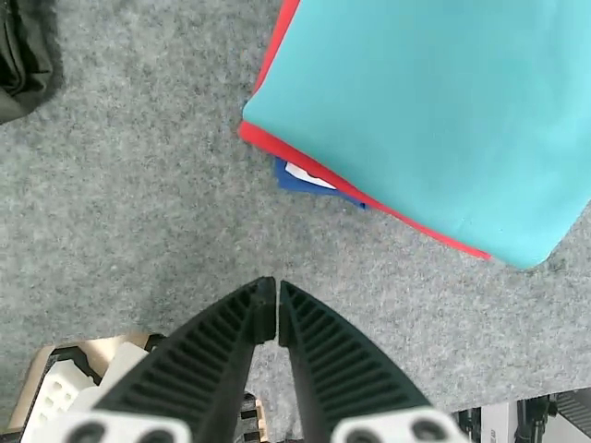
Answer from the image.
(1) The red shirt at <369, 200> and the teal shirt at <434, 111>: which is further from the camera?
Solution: Comparing how far the red shirt at <369, 200> and the teal shirt at <434, 111> are from the camera, the farther is the red shirt.
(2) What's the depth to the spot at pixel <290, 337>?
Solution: From the look of it, the spot at pixel <290, 337> is 4.6 inches from the camera.
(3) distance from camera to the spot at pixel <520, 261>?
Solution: In this image, the depth of the spot at pixel <520, 261> is roughly 7.1 inches.
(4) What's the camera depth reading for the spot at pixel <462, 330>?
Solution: From where the picture was taken, the spot at pixel <462, 330> is about 11.2 inches away.
